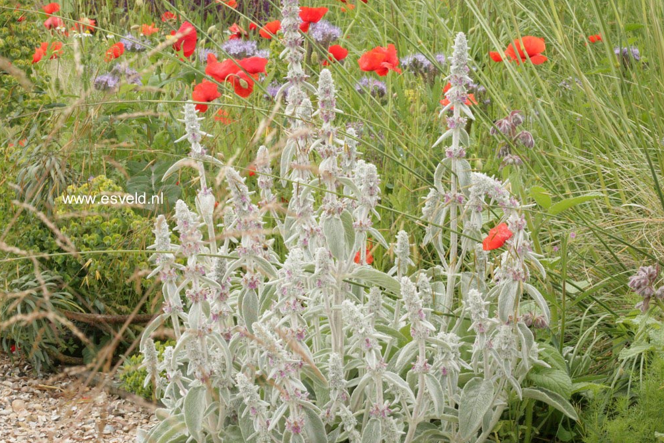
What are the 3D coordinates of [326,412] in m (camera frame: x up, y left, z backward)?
(-0.40, 0.01, -1.66)

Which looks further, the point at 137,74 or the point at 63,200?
the point at 137,74

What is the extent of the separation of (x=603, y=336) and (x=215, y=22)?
14.6ft

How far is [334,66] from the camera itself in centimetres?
269

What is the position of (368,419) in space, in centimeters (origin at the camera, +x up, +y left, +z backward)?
(-41, -8, -163)

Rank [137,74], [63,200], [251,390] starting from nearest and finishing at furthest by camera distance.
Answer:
1. [251,390]
2. [63,200]
3. [137,74]

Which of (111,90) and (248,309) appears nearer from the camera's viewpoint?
(248,309)

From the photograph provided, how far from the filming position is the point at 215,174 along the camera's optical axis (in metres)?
3.10

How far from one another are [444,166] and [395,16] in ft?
9.18

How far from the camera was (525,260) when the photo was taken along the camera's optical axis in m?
1.72

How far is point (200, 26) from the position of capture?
478cm

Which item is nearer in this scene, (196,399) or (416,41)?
(196,399)

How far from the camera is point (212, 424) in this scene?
67.9 inches

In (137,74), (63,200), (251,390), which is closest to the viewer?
(251,390)

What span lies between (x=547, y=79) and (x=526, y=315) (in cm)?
228

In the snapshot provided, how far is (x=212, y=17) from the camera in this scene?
17.9 feet

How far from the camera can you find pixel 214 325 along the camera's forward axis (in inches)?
70.3

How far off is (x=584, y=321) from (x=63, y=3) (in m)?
4.16

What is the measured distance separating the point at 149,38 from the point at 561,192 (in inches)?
103

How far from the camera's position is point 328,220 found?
166 centimetres

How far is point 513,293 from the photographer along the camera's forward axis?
5.28 feet

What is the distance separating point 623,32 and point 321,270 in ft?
6.18

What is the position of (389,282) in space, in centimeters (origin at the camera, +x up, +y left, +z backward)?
(-13, -13, -175)
